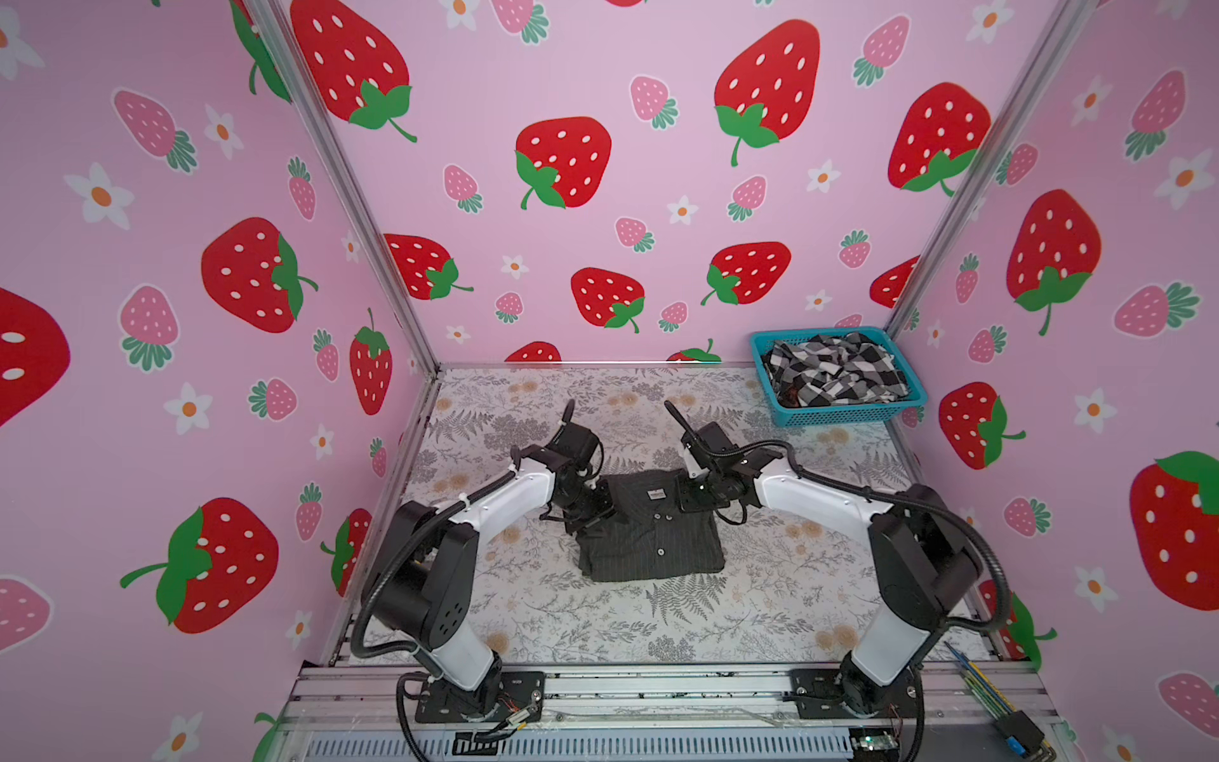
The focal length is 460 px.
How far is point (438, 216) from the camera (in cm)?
94.7
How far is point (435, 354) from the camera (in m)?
1.245
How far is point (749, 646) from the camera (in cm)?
80.6
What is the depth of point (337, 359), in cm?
87.6
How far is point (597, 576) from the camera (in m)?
0.847
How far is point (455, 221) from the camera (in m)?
0.950
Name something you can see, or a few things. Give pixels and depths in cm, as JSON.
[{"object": "black white checkered shirt", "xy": [807, 372], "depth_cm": 107.9}, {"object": "aluminium base rail frame", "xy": [341, 714], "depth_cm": 74.0}]
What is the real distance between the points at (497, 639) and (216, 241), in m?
0.732
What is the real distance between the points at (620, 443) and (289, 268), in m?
0.699
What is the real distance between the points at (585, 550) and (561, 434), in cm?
26.7
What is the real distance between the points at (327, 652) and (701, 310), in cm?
104.9
